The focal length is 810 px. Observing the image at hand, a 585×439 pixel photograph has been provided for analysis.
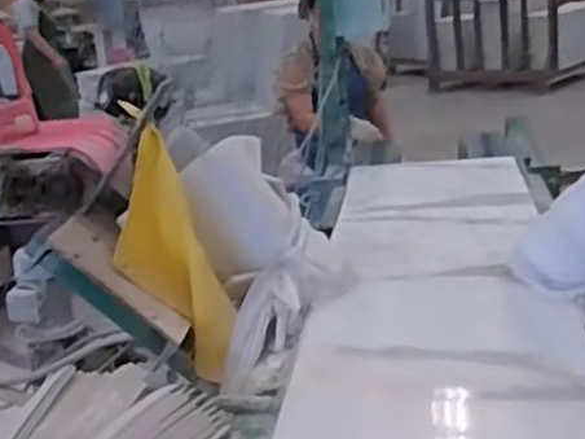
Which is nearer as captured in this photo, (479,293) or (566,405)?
(566,405)

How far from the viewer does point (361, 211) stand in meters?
1.997

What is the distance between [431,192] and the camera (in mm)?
2123

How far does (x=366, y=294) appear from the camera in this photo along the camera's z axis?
59.79 inches

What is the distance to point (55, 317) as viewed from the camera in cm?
221.2

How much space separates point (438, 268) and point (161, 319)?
0.549 metres

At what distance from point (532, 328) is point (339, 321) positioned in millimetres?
316

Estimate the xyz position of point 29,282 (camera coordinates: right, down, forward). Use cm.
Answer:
(-72.5, 17.3, 216.0)

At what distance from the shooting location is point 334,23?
246.8 cm

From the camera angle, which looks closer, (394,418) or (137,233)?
(394,418)

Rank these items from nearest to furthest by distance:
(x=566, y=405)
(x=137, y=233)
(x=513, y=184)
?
(x=566, y=405) → (x=137, y=233) → (x=513, y=184)

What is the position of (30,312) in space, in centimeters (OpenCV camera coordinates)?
(-72.2, 25.5, 215.4)

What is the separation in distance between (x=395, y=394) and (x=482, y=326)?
297 millimetres

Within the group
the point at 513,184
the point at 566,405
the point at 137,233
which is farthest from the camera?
the point at 513,184

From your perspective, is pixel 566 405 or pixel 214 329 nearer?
pixel 566 405

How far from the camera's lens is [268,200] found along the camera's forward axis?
1511 mm

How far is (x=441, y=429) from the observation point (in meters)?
1.069

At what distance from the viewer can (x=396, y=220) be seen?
6.244 feet

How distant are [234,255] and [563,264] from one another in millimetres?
574

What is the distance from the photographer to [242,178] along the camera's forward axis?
1494 mm

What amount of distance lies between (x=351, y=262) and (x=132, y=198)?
1.472 ft

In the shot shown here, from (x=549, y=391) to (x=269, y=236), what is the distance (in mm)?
572

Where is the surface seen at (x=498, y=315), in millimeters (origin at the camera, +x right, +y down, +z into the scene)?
(345, 165, 1414)
